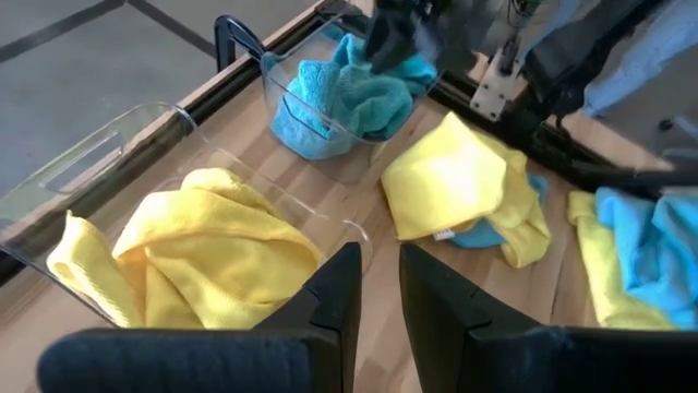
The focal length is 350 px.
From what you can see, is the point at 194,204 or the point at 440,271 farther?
the point at 194,204

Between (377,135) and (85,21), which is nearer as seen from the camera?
(377,135)

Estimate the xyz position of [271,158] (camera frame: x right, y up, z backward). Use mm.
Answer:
(-102, 52, -449)

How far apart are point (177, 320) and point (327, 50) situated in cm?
45.2

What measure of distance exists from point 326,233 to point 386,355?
148 millimetres

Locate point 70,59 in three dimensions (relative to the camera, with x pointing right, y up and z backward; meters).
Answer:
(-1.187, 0.592, -1.476)

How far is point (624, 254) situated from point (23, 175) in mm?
1670

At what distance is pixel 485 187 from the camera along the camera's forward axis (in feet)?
1.29

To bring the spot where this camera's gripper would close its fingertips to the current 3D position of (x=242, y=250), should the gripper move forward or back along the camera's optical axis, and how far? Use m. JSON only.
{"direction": "forward", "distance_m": 0.202}

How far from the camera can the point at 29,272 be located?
328mm

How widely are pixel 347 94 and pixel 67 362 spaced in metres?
0.43

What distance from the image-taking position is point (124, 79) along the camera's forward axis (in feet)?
4.89

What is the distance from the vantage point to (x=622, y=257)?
1.470ft

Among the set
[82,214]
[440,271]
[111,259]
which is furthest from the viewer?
[82,214]

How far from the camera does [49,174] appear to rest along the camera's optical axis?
276 millimetres

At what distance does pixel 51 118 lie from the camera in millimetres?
1329

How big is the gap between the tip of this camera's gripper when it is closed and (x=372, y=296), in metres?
0.30

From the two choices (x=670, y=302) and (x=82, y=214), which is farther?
(x=670, y=302)

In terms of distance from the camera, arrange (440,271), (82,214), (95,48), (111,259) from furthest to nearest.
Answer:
(95,48) → (82,214) → (111,259) → (440,271)

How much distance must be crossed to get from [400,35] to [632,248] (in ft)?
1.30

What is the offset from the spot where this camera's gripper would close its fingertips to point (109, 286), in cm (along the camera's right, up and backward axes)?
(-18.5, -4.4, -14.4)

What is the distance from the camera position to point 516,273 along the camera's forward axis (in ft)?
1.47

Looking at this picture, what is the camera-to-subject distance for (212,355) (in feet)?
0.12

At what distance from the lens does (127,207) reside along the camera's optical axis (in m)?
0.38

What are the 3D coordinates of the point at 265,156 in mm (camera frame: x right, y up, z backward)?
(-109, 54, -448)

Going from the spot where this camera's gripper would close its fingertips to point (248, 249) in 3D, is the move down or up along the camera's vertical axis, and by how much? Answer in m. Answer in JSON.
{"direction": "down", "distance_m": 0.025}

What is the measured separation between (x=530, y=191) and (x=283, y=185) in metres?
0.31
